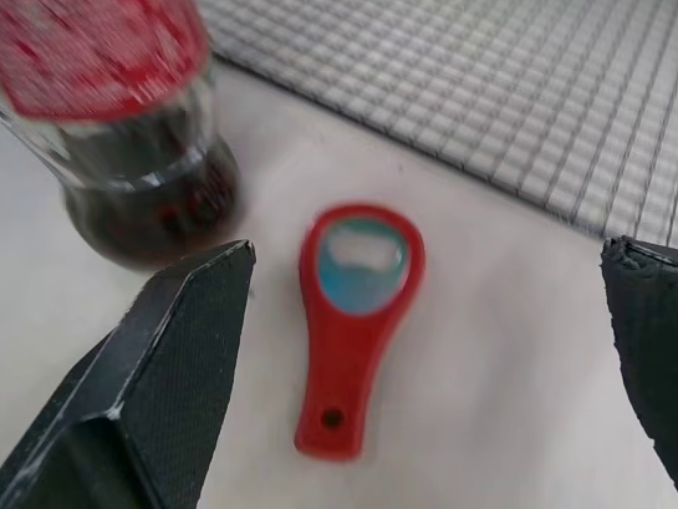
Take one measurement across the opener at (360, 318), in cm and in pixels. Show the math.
Physical size ≈ 8.8 cm
Edges: (357, 455), (363, 202)
Apparent size = √((363 − 357)² + (455 − 202)²) = 253 px
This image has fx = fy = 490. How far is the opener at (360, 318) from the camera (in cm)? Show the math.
Depth = focal length × physical size / apparent size = 490 × 8.8 / 253 = 17.0 cm
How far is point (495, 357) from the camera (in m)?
0.162
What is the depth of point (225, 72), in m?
0.235
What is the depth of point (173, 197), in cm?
14.8
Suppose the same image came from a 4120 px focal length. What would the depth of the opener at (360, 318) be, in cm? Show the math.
Depth = focal length × physical size / apparent size = 4120 × 8.8 / 253 = 143.3 cm
